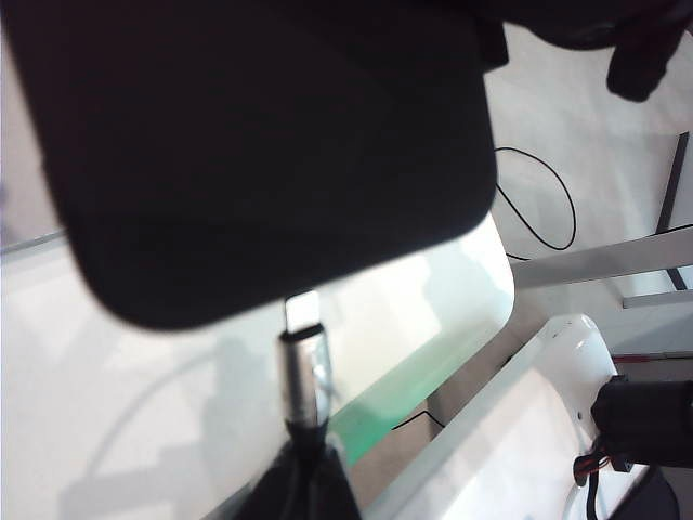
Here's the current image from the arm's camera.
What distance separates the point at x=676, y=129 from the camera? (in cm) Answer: about 305.3 centimeters
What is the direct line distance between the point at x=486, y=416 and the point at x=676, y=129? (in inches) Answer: about 136.3 inches
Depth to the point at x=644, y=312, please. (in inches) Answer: about 64.5 inches
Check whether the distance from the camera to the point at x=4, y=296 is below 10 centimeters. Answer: no
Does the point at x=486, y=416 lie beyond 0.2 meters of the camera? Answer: yes
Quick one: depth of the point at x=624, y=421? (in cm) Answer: about 35.5 centimeters
